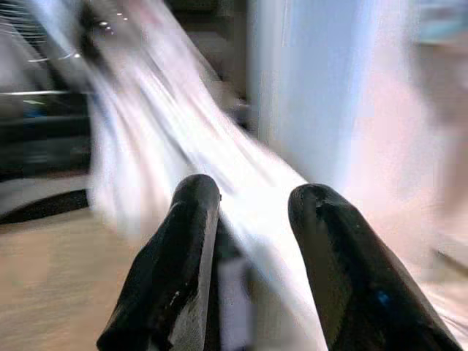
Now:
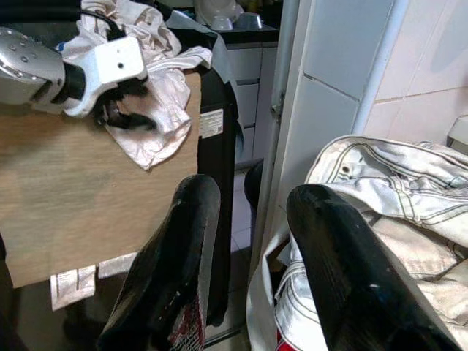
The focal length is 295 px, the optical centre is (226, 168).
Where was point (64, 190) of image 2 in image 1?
[33, 319]
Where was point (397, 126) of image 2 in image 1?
hidden
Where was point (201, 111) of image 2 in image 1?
hidden
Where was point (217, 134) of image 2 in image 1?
hidden
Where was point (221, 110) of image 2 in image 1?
hidden
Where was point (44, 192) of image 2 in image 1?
[10, 324]
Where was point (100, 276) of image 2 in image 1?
out of view
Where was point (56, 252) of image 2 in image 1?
out of view
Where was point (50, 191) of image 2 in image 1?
[17, 321]
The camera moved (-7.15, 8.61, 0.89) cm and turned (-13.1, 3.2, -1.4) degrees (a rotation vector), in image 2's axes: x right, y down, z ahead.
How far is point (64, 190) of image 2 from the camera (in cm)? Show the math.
Match in image 1: (33, 319)
Lens distortion: small
Without the rotation = (33, 319) rotated by (13.1, -3.2, 1.4) degrees = (23, 241)
Parallax in y = 241 − 190 = 51 px
Pixels from centre = 241 − 168 = 73 px
Depth = (focal length × move down − pixels from centre × move ahead) / parallax = (295 × 8.61 − 73 × 0.89) / 51 = (2539.95 − 64.97) / 51 = 2474.98 / 51 = 48.5 cm
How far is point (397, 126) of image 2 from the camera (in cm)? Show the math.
Match in image 1: hidden, so can't triangulate
Estimated depth ≈ 44.1 cm
